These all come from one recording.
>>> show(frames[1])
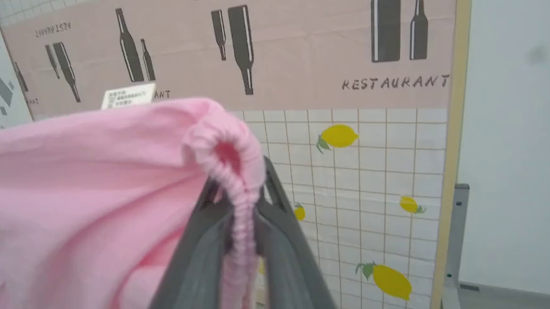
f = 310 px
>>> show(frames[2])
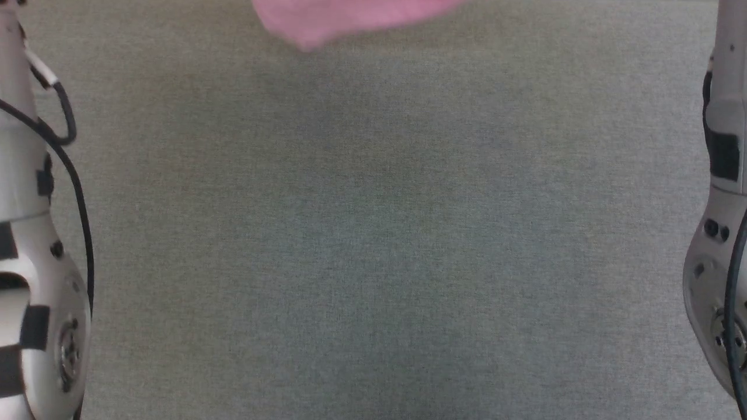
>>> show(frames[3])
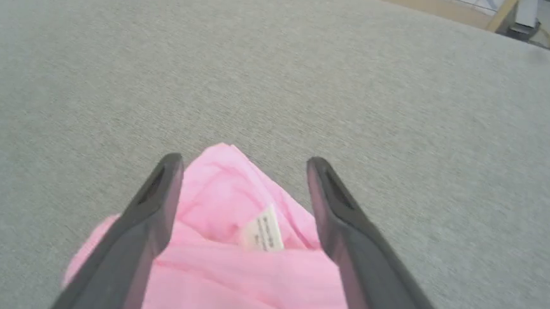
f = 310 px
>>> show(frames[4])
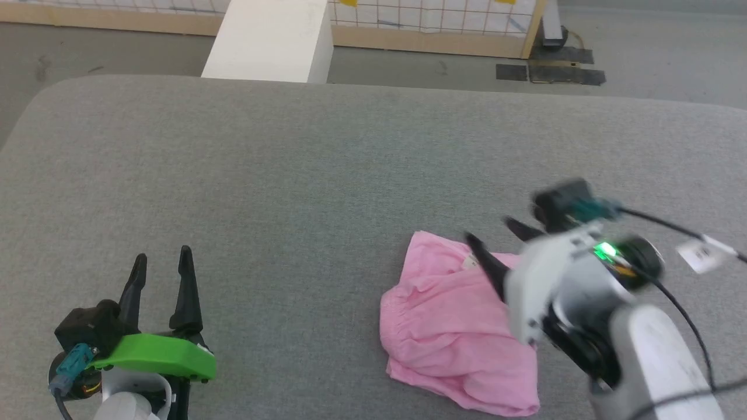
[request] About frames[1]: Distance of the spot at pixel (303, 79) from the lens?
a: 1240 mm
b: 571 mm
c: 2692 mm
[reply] b
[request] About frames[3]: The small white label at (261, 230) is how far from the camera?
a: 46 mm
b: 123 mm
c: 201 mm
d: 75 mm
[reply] c
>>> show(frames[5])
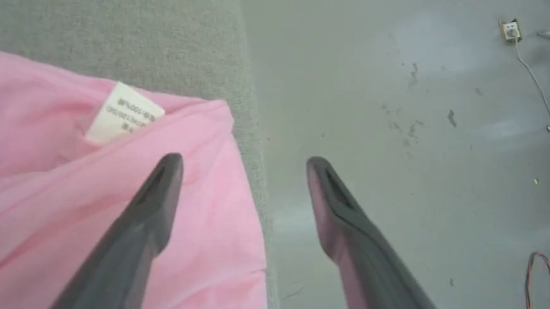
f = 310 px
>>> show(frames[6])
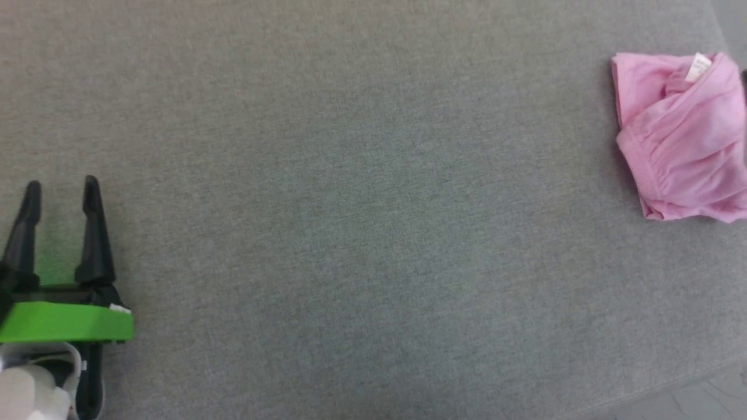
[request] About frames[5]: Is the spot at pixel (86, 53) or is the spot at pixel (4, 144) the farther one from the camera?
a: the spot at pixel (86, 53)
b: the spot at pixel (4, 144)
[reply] a
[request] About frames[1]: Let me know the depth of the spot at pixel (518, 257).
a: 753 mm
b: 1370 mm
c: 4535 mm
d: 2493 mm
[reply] a
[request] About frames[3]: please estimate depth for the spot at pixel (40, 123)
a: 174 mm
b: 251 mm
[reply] b
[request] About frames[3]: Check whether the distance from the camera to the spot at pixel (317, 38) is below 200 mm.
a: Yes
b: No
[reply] b
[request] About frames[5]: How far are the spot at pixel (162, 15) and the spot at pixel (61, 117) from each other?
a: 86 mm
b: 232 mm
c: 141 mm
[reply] a
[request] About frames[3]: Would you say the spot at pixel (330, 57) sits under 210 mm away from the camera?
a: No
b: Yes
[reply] a
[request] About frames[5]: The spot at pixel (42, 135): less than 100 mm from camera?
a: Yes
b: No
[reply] b
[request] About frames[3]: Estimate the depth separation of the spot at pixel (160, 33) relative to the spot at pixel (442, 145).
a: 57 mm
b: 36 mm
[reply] a
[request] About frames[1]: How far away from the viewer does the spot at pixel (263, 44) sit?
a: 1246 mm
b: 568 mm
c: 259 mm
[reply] b
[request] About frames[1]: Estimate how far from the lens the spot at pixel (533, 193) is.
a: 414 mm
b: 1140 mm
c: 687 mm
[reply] c
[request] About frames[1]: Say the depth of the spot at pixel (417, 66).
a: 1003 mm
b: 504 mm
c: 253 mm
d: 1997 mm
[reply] b
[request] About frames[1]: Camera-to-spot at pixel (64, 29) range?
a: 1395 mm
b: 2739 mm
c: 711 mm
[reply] c
